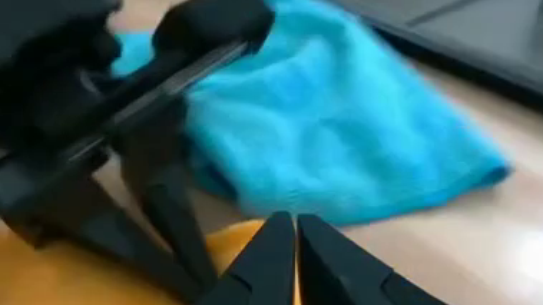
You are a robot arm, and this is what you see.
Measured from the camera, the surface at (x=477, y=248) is 8.3 in away.
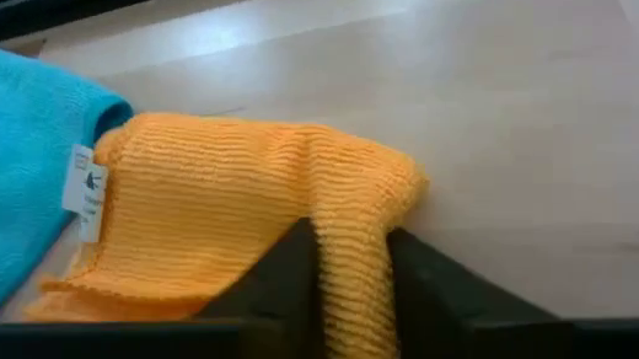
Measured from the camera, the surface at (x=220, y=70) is 6.3 in away.
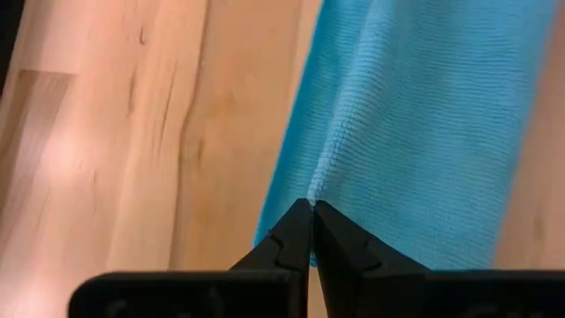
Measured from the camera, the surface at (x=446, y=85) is 5.3 in away.
